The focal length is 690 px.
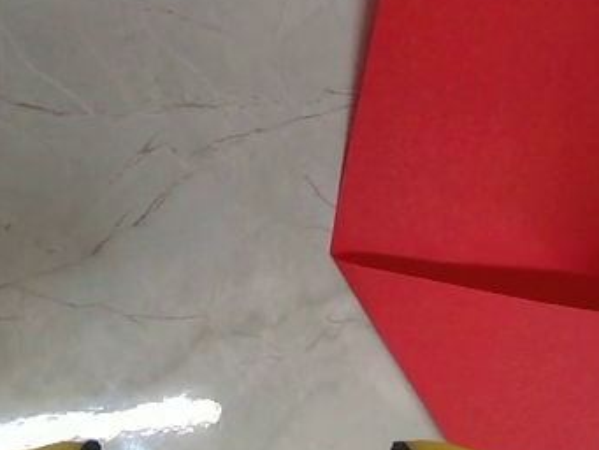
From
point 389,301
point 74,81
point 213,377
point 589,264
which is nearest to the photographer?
point 74,81

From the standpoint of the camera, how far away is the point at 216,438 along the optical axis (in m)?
0.13

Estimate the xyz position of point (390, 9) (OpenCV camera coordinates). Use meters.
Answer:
(0.018, -0.043, 0.138)

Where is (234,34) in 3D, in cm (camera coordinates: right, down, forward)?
(-1.1, -3.3, 11.9)

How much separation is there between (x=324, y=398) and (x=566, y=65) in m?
0.09

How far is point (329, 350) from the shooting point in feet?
0.48

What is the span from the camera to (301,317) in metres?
0.14

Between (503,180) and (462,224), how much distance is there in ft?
0.04

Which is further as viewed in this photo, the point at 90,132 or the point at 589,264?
the point at 589,264

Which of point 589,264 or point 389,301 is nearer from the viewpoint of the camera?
point 389,301

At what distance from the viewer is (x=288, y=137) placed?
13.0 cm

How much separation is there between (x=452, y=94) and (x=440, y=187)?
20 mm

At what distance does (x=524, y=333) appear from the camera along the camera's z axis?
169 mm

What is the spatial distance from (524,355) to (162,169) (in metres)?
0.10

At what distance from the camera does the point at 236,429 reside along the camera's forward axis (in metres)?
0.14

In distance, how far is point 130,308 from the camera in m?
0.12

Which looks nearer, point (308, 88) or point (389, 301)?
point (308, 88)

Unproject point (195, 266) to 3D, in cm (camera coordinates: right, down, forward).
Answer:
(-1.9, 0.7, 12.3)

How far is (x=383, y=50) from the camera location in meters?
0.14

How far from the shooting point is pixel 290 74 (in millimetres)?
128

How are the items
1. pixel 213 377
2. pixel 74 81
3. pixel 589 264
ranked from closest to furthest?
1. pixel 74 81
2. pixel 213 377
3. pixel 589 264

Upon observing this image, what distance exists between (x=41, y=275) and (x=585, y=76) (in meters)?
0.12
